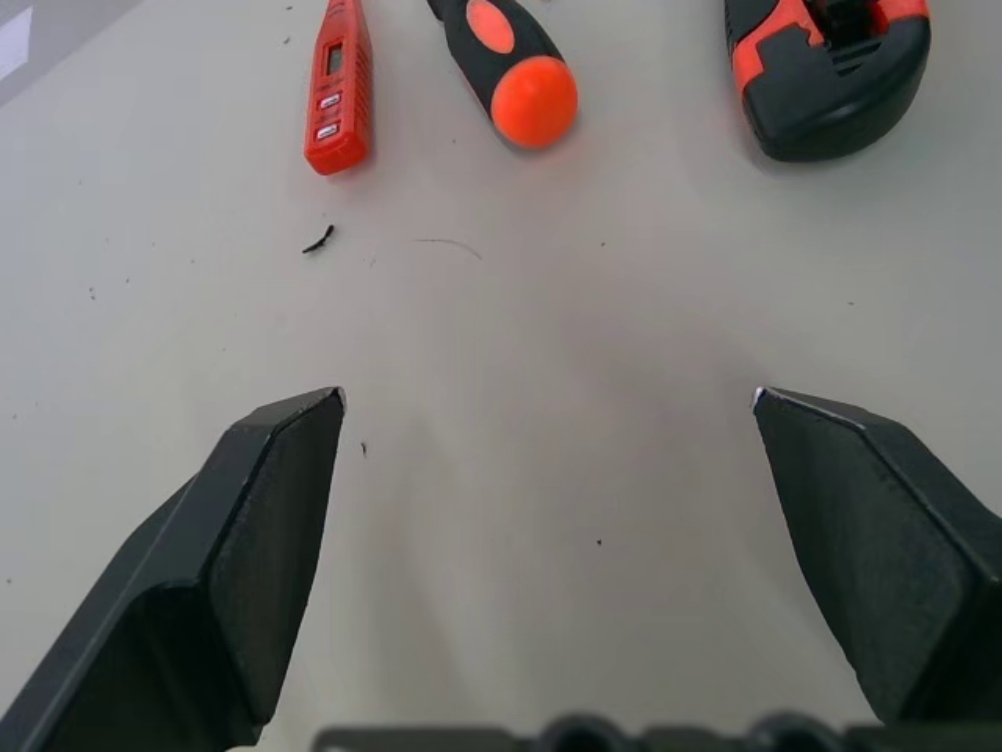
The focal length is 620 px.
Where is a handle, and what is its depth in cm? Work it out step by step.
Location: (512, 66)
Opposite edges: (469, 85), (548, 36)
Apparent size = √((548 − 469)² + (85 − 36)²) = 93 px
Physical size ≈ 2.3 cm
Distance from the camera = focal length × physical size ÷ apparent size = 620 × 2.3 ÷ 93 = 15.3 cm
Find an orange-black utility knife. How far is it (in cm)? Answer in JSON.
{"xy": [830, 71], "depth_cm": 11.5}
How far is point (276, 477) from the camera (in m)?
0.073
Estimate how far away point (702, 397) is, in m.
0.112
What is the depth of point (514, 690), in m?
0.104
